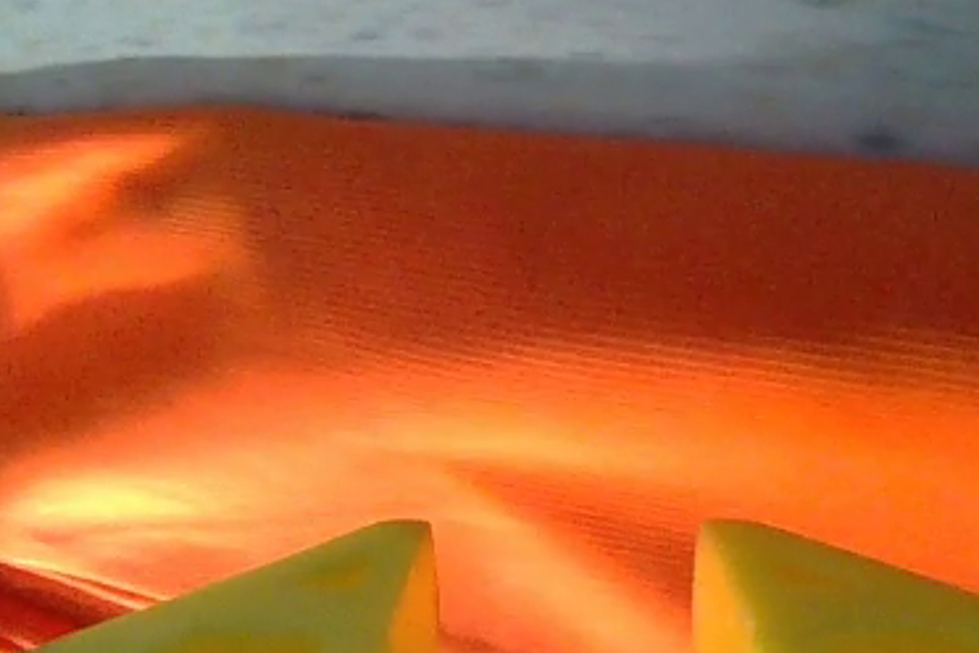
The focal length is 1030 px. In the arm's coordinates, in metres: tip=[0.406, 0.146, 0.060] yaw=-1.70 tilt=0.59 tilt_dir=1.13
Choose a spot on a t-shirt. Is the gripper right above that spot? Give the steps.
T-shirt: pixel (625, 312)
Spot straight below the gripper: (735, 397)
Offset right in the picture ≈ -0.016 m
Offset up in the picture ≈ 0.008 m
Picture right, in the arm's axes = (cos(yaw), sin(yaw)) = (cos(-1.70), sin(-1.70)) = (-0.129, -0.992)
Picture up, in the arm's axes = (-sin(yaw), cos(yaw)) = (0.992, -0.129)
Move = offset right × picture right + offset up × picture up = -0.016 × (-0.129, -0.992) + 0.008 × (0.992, -0.129) = (0.010, 0.015) m
Target = tip + move = (0.406, 0.146) + (0.010, 0.015) = (0.416, 0.161) m
Distance to move = √(0.010² + 0.015²) = 0.018 m
Lined up (within 0.02 m)? 0.018 < 0.02, so yes
